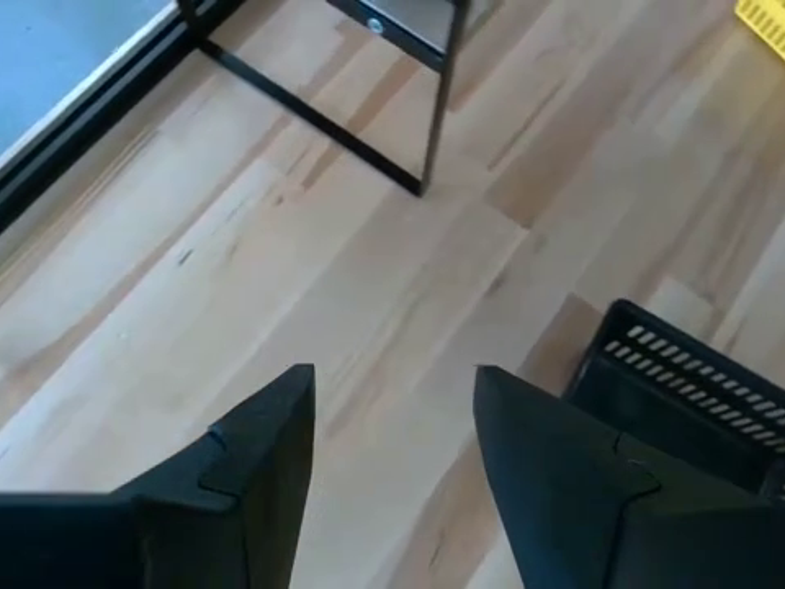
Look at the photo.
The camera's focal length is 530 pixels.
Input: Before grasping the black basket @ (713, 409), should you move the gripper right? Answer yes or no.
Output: yes
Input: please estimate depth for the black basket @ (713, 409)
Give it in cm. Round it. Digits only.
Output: 31
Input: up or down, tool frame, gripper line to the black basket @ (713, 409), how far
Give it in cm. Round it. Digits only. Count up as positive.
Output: -11
